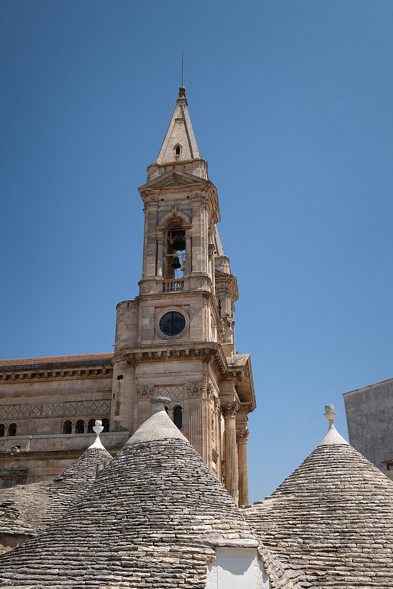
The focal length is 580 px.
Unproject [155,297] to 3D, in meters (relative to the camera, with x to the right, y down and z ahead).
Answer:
(-2.33, 0.18, 33.28)

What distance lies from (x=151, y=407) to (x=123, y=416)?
86.5 inches

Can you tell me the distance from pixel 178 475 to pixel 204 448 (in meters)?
19.2

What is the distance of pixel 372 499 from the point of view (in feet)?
40.3

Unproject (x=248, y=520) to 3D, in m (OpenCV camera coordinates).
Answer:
(1.15, 4.96, 12.75)

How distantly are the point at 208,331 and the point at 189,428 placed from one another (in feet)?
18.5

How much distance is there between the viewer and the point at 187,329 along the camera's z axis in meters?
32.3

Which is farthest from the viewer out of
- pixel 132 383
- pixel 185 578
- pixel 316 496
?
pixel 132 383

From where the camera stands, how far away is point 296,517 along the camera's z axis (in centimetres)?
1240

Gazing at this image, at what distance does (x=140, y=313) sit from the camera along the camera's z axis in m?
33.3

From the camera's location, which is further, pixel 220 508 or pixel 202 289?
pixel 202 289

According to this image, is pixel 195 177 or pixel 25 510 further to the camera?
pixel 195 177

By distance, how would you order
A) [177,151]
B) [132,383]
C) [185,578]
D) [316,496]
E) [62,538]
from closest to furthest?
[185,578] < [62,538] < [316,496] < [132,383] < [177,151]

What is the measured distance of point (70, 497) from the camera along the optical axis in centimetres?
1547

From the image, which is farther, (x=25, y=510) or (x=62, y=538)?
(x=25, y=510)

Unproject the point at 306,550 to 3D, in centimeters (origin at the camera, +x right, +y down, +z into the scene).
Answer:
(216, 506, 1147)

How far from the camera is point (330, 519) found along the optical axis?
1204 cm

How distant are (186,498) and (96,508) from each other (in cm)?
174

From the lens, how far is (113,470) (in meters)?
11.7

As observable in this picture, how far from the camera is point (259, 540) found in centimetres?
1040

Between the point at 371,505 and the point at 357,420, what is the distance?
1169 inches

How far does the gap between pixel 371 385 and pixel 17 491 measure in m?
28.5

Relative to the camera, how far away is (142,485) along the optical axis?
10764 mm
